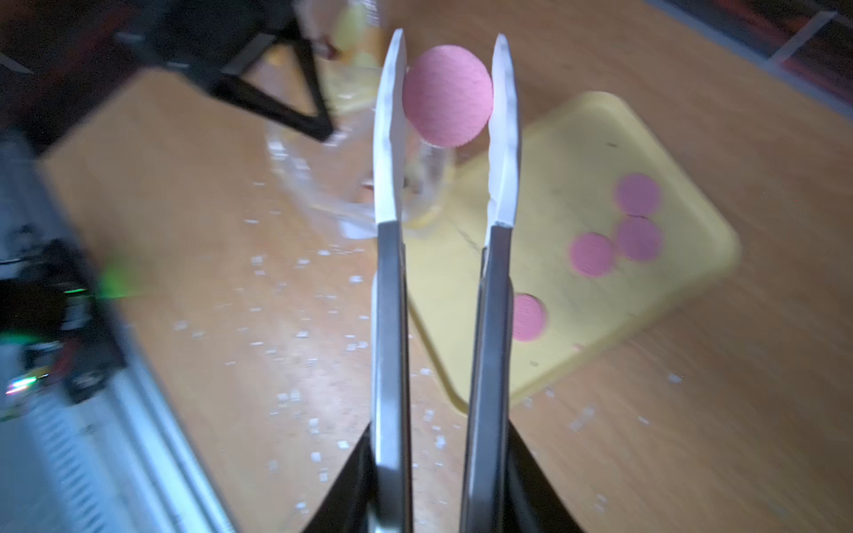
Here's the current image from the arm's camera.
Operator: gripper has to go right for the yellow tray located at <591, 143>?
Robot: Yes.
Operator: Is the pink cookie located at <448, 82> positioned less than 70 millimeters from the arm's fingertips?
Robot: No.
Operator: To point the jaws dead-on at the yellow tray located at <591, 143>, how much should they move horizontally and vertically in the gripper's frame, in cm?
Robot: right 17.2, up 5.2
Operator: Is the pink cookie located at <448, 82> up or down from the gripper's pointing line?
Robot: up
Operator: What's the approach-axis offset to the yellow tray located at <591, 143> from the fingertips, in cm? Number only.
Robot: 28.7
